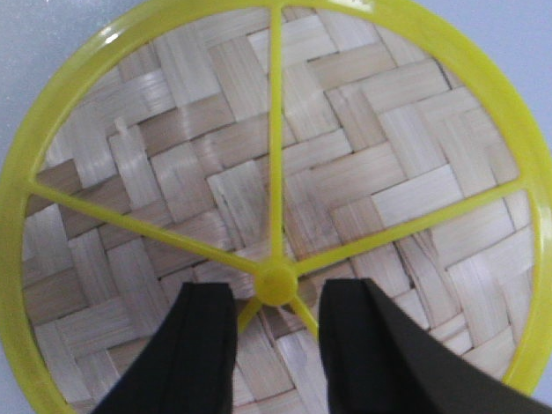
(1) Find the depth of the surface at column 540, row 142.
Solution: Around 6.5 inches.
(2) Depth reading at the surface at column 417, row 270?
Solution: Maybe 6.0 inches.
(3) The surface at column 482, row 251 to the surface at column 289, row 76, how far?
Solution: approx 3.7 inches
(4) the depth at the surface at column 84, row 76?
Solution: Its depth is about 6.2 inches.
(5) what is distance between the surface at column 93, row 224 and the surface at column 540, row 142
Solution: I'd say 6.6 inches.
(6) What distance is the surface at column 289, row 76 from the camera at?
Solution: Close to 6.0 inches.
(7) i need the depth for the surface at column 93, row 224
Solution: The camera is 6.1 inches from the surface at column 93, row 224.
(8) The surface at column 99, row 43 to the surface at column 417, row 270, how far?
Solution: approx 5.5 inches
